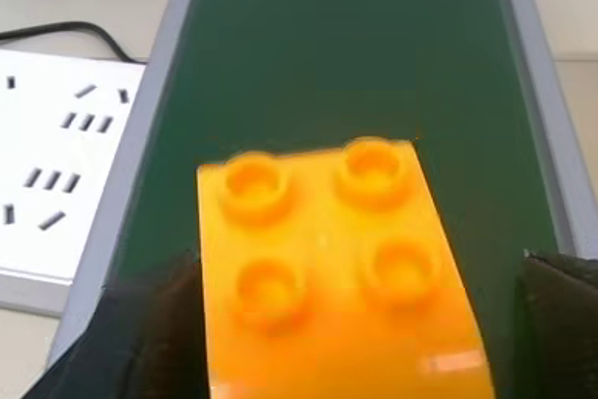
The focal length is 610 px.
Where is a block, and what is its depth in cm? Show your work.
Location: (339, 336)
Edges: (208, 367), (478, 326)
Size in the image = √((478 - 208)² + (367 - 326)²) = 273 px
Real size ≈ 3.3 cm
Depth = focal length × real size / size in the image = 610 × 3.3 / 273 = 7.4 cm
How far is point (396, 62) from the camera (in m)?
0.14
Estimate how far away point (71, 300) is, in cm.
10.2
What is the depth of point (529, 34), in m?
0.14
